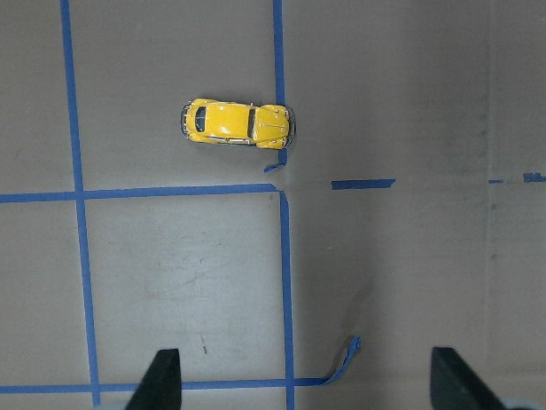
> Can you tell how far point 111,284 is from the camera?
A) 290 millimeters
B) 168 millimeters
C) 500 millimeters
C
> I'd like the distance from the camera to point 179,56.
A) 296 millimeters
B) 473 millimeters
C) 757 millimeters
B
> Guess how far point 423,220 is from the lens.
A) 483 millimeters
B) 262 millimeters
A
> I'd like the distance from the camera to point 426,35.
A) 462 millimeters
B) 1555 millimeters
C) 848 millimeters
A
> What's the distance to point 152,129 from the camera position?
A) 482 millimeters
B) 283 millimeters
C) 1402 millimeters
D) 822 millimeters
A
